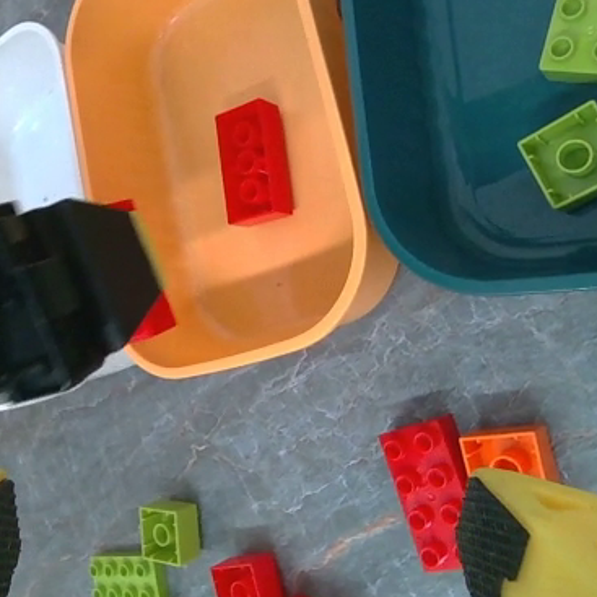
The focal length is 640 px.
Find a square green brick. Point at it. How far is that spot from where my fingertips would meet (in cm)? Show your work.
Where the fingertips would meet: at (236, 497), depth ≈ 9.3 cm
Square green brick: at (168, 522), depth ≈ 38.9 cm
Forward = object depth - fingertip depth = 38.9 - 9.3 = 29.6 cm
Right of the fingertips ≈ -4.1 cm
Down from the fingertips ≈ 12.7 cm
Total distance = √(forward² + right² + down²) = √(29.6² + (-4.1)² + 12.7²) = 32.5 cm
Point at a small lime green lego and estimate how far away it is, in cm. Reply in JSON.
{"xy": [576, 158], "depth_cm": 25.1}
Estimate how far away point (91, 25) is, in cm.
37.9
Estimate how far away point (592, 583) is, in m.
0.061
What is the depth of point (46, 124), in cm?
49.7
